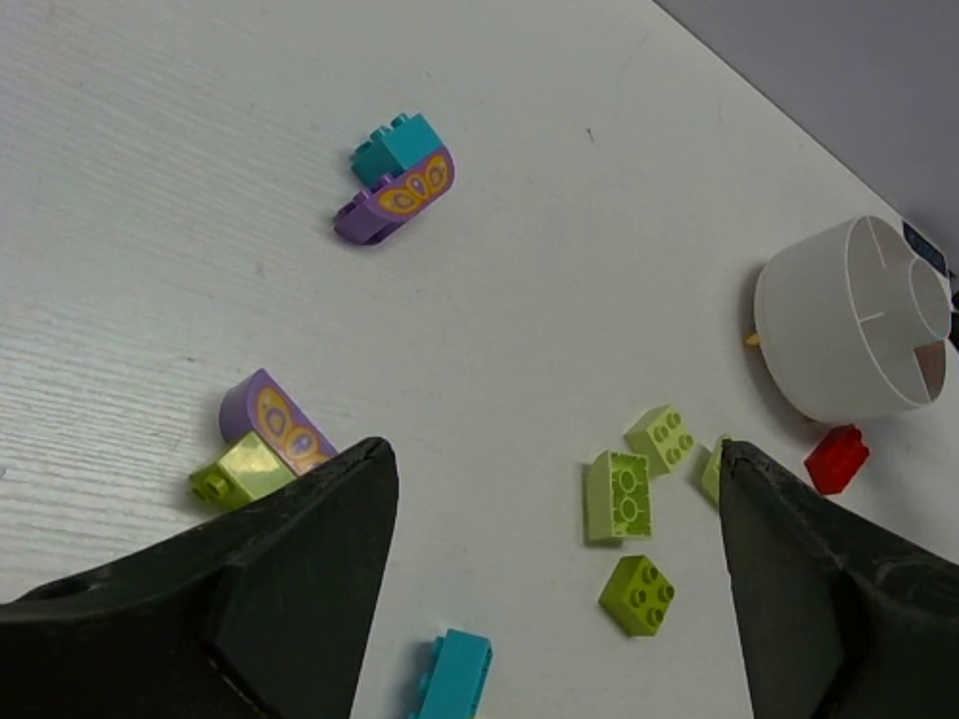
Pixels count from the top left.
Q1. Someone behind the camera has a finger on the purple brick located at (257, 407). Should I tell them to slide it left or right to reach the lime brick located at (637, 595)?
A1. right

Q2. Which sideways nudge to the lime brick located at (637, 595) is the risky one with the purple brick located at (257, 407) nearby, right or left from the camera's view?
A2. left

